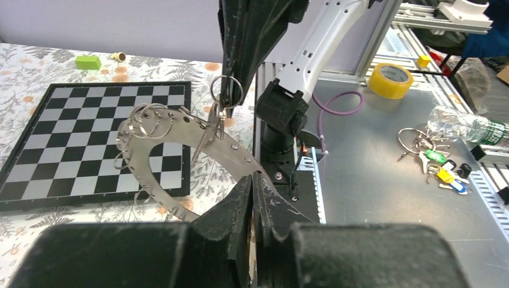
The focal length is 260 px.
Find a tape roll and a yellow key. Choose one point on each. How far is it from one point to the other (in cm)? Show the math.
Tape roll: pixel (391, 79), depth ≈ 70.8 cm
Yellow key: pixel (446, 177), depth ≈ 53.6 cm
Offset across the image ≈ 25.1 cm
Depth offset = 70.8 − 53.6 = 17.2 cm
Distance = √(offset across the image² + depth offset²) = √(25.1² + 17.2²) = 30.4 cm
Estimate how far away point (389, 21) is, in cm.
63.5
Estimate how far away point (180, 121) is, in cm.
16.1
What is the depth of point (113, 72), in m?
0.666
